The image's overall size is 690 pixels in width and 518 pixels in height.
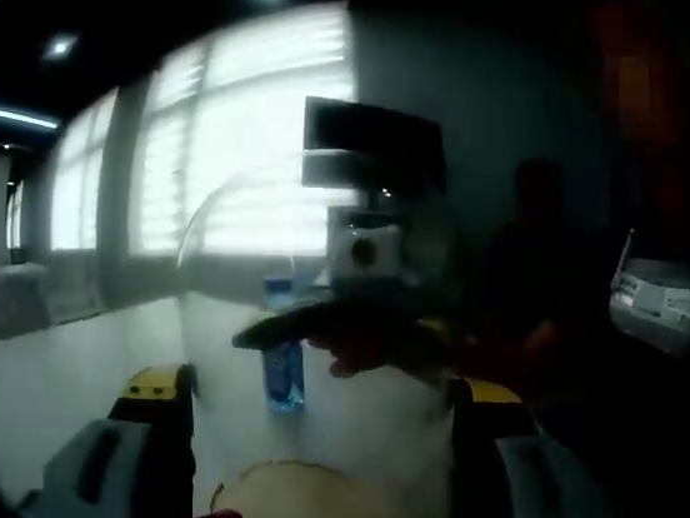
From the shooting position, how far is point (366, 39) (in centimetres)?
124.5

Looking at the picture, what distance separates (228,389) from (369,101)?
1.43 metres

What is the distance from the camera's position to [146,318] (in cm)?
72.7

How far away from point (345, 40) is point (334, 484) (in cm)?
195.1

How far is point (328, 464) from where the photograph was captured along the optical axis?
9.83 inches

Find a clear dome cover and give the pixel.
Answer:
(298, 255)

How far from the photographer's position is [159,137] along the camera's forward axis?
4.991ft

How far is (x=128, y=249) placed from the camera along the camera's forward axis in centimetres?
157.5

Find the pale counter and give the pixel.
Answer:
(35, 393)

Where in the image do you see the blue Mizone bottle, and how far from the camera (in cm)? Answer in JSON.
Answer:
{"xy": [284, 370], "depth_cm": 36.3}

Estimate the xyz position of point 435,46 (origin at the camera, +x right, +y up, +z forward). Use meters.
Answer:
(0.584, 1.291, 1.163)

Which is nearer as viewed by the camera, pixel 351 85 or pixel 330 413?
pixel 330 413

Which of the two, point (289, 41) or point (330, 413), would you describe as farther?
point (289, 41)

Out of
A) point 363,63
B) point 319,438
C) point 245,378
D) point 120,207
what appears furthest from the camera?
point 120,207

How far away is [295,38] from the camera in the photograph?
1.32 meters

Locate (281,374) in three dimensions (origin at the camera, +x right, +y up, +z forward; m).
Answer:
(-0.093, -0.174, 0.362)

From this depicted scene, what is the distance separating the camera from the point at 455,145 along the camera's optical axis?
1.17m

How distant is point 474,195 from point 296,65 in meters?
1.30

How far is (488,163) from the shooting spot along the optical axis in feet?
3.72

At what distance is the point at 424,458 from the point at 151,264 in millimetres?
1953
